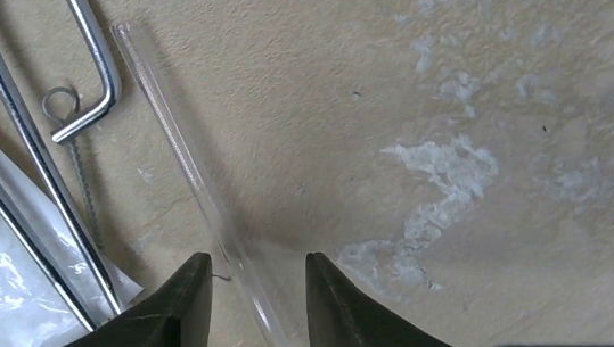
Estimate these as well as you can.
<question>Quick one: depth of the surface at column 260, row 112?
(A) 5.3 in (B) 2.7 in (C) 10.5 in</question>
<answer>(A)</answer>
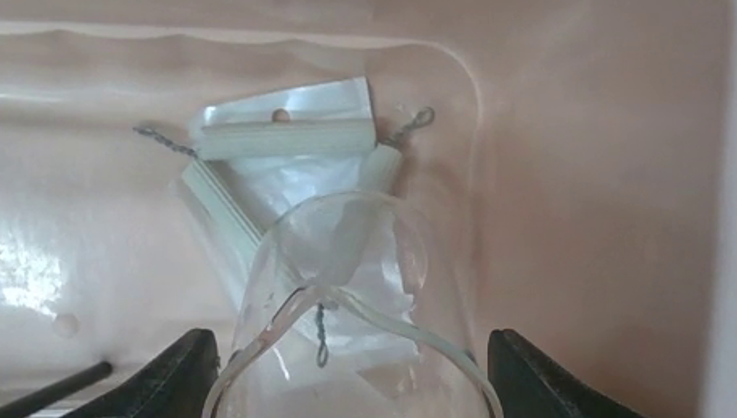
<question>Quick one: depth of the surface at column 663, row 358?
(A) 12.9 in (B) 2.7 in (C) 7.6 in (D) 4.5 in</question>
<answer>(D)</answer>
